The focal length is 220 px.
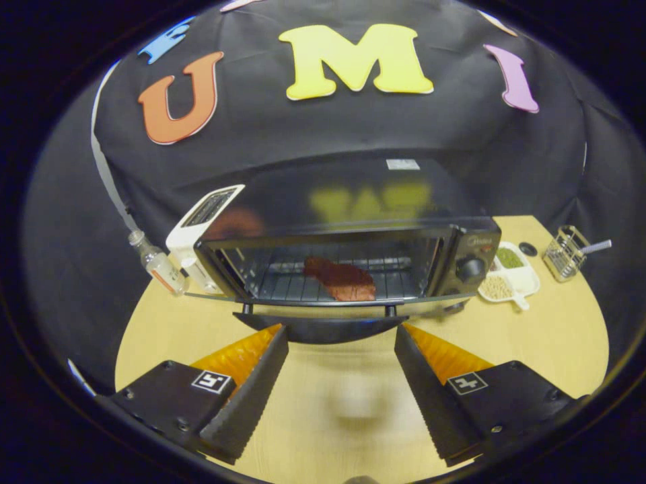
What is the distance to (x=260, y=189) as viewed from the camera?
1.037 feet

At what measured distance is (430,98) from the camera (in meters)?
0.353

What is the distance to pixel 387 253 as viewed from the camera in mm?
355

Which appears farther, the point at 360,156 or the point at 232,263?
the point at 360,156

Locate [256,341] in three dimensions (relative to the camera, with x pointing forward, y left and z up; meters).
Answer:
(0.123, 0.045, -0.073)

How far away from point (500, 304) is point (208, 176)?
0.748m

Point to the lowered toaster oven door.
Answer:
(323, 328)

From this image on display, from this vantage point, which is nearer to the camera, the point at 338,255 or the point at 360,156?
the point at 338,255

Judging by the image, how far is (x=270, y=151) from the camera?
1.567 feet

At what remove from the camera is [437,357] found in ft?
0.287

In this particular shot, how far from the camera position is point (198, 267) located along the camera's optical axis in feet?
1.092

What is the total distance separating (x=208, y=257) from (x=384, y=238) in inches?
7.83

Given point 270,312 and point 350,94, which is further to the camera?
point 350,94

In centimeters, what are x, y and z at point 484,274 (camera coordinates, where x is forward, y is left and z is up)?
(18.7, -17.7, -4.1)

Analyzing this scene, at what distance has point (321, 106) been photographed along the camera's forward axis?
40.6 cm

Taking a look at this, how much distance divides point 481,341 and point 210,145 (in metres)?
0.748

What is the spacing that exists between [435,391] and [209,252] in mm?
254

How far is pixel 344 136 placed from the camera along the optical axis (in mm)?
447
